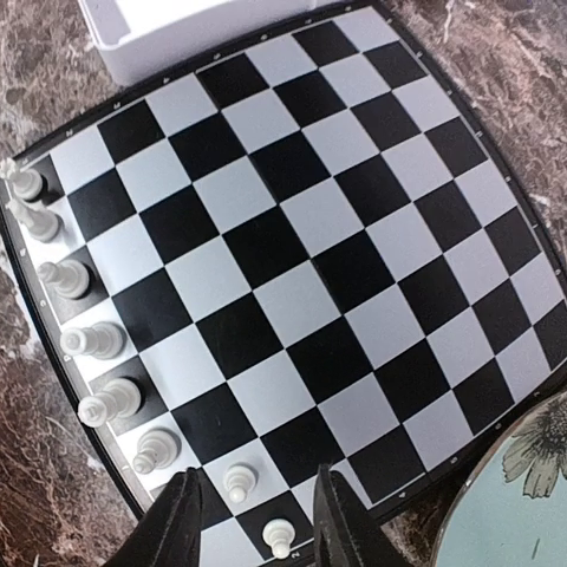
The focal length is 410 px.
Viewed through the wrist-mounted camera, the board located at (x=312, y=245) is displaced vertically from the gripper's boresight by two centimetres up.
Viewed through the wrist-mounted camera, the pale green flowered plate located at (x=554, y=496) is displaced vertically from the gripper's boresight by twelve centimetres down.
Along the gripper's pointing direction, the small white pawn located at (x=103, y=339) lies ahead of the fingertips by nine centimetres.
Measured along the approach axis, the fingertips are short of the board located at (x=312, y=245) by twelve centimetres.
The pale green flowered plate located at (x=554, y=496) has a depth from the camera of nineteen centimetres.
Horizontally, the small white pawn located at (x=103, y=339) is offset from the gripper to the left.
